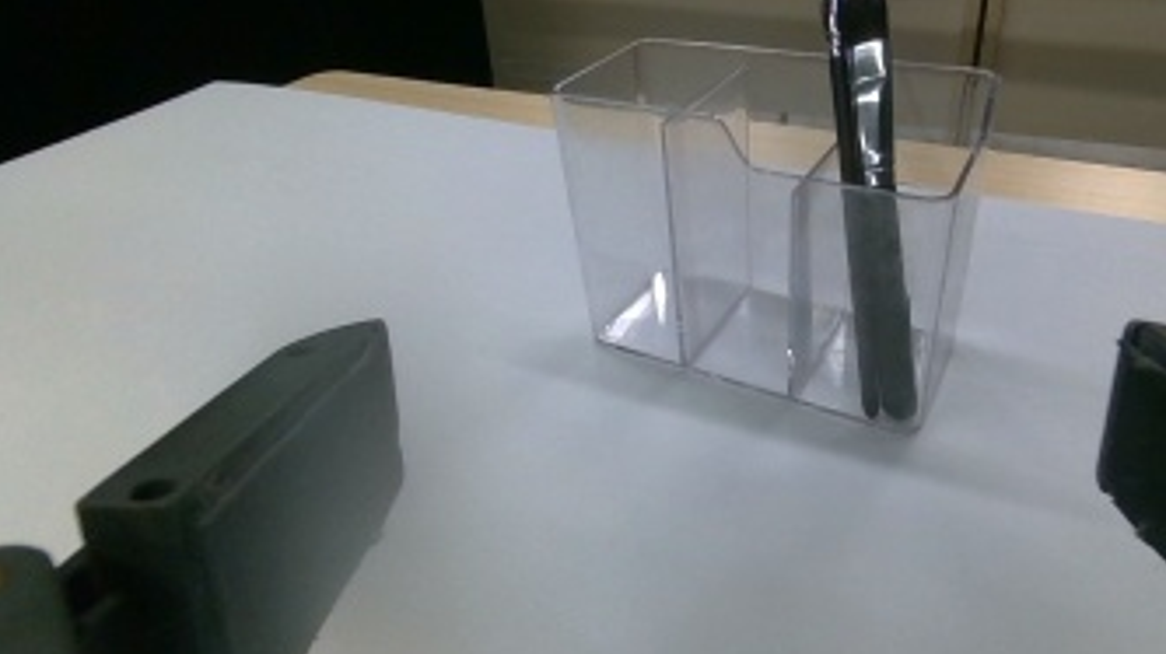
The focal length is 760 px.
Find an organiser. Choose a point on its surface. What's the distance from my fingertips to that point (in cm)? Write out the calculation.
Where the fingertips would meet: at (741, 343), depth: about 11.2 cm
Organiser: at (716, 208), depth: about 22.9 cm
Ahead = object depth - fingertip depth = 22.9 - 11.2 = 11.7 cm
Right of the fingertips: about 0.1 cm
Down from the fingertips: about -3.4 cm
Total distance = sqrt(ahead^2 + right^2 + down^2) = sqrt(11.7^2 + 0.1^2 + (-3.4)^2) = 12.2 cm
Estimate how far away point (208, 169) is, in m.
0.461
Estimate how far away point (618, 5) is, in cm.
155.9
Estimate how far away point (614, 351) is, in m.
0.290
